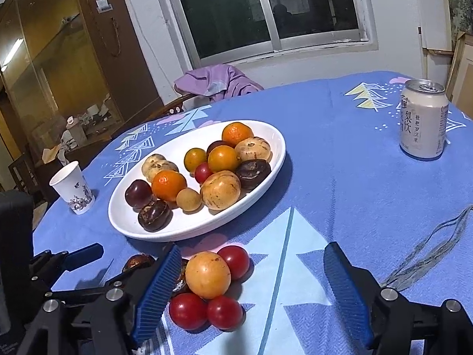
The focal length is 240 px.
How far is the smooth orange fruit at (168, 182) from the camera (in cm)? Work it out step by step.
Physical size ≈ 4.0 cm
Edges: (157, 198), (177, 172)
Size in pixels = √((177 - 157)² + (198 - 172)²) = 33 px
Depth = focal length · physical size / size in pixels = 240 · 4.0 / 33 = 29.1 cm
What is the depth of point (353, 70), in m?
1.19
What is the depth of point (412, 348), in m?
0.11
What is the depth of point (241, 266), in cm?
18.9
